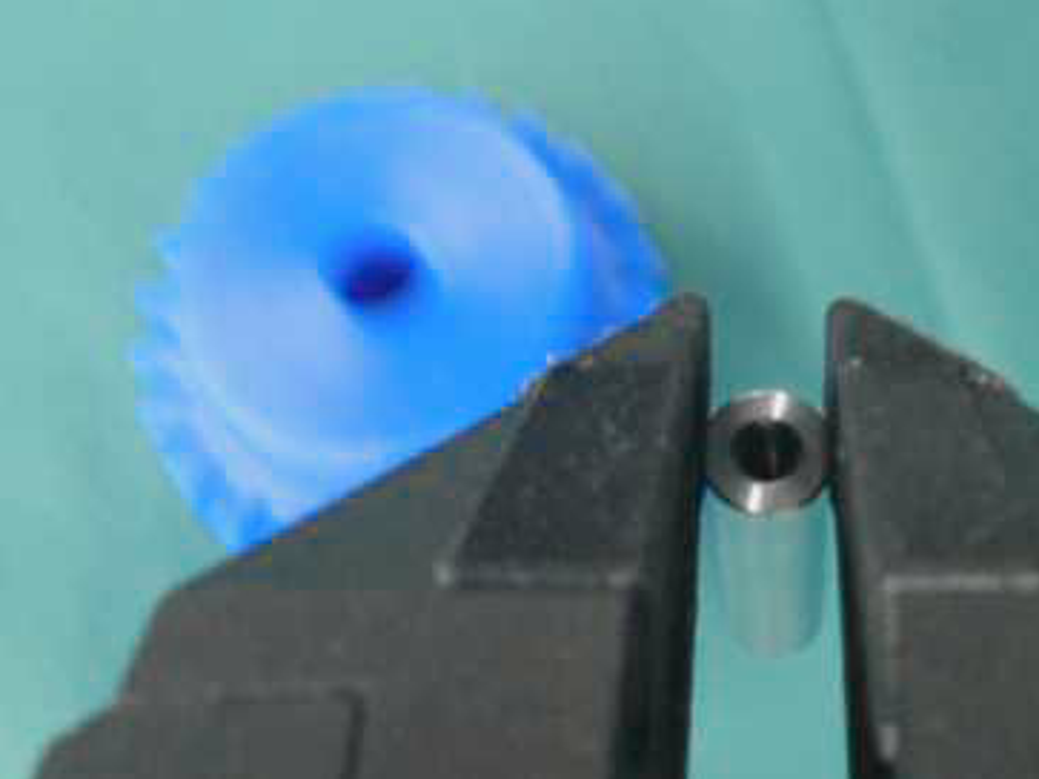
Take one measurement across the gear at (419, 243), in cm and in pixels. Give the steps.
True span: about 7.5 cm
Edges: (138, 405), (580, 152)
Apparent span = sqrt((580 - 138)^2 + (405 - 152)^2) = 509 px
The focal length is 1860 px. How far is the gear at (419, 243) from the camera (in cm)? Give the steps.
Depth = focal length * true span / apparent span = 1860 * 7.5 / 509 = 27.4 cm
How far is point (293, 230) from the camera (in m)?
0.266
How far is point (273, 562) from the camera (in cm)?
9.7
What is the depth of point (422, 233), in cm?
26.6
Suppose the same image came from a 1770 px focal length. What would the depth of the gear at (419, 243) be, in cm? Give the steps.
Depth = focal length * true span / apparent span = 1770 * 7.5 / 509 = 26.1 cm
